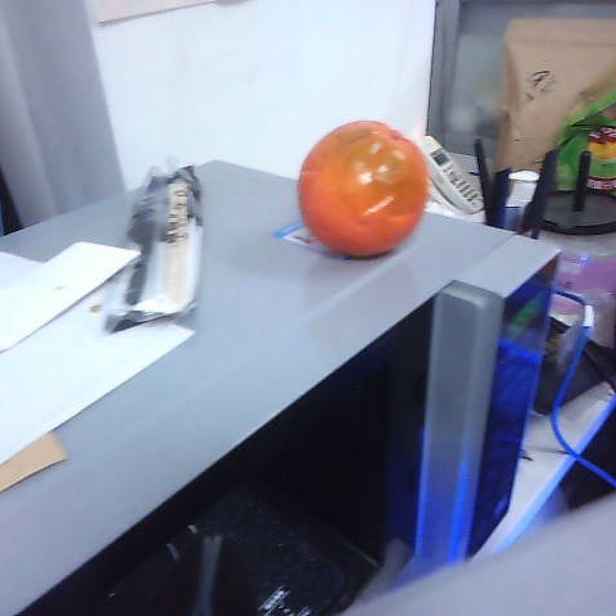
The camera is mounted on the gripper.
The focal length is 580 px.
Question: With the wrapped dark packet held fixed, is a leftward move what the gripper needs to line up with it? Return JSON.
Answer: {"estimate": true}

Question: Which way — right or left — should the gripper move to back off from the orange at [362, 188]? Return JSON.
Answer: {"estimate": "left"}

